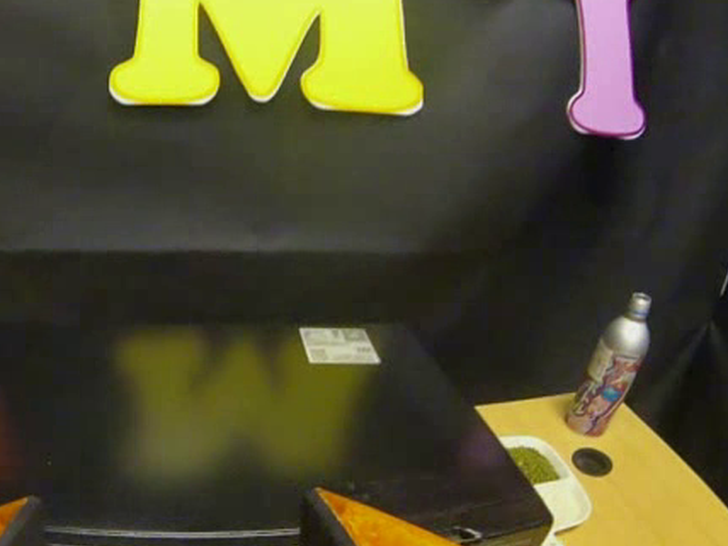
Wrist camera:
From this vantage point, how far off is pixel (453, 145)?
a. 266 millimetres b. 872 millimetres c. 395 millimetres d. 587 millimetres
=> d
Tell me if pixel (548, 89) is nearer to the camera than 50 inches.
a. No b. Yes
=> b
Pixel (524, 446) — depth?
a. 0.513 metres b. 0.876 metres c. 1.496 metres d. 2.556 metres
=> a
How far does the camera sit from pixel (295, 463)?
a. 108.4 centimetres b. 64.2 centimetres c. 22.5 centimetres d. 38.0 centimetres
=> c
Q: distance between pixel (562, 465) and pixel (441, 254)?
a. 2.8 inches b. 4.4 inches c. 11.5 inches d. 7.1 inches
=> c
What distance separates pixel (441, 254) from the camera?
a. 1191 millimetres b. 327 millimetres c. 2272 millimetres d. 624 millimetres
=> d
